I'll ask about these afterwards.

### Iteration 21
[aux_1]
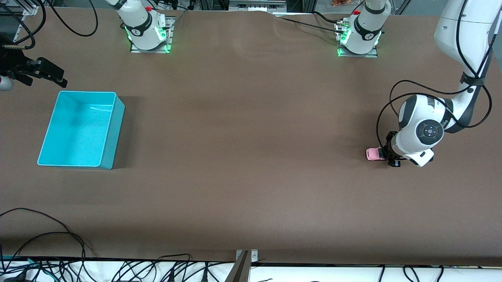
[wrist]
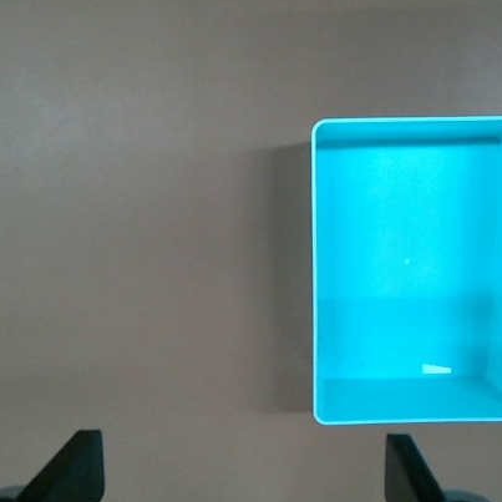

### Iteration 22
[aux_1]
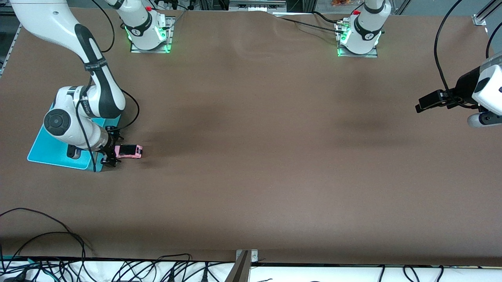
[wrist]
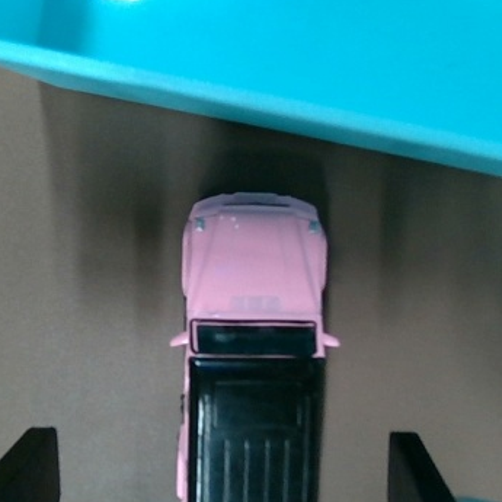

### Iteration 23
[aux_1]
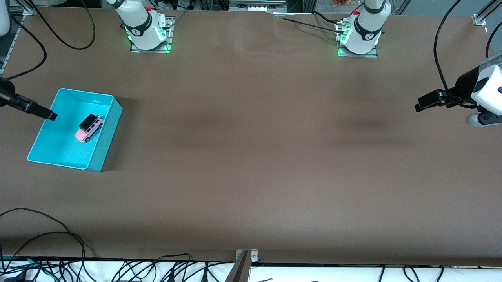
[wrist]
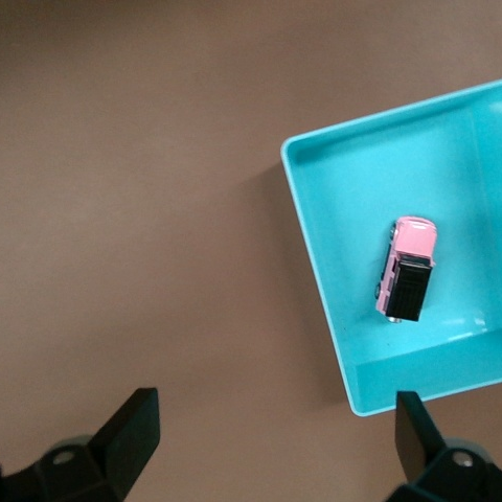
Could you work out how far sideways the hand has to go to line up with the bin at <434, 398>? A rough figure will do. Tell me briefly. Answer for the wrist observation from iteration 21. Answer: 19 cm right to line up with the bin at <434, 398>.
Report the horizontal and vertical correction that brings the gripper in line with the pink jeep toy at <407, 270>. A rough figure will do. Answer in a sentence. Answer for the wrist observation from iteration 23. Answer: Go 13 cm right and 0 cm up.
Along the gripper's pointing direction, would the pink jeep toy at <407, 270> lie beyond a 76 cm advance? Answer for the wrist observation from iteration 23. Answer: no
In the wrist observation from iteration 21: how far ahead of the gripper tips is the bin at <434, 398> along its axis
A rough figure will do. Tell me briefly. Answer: About 38 cm.
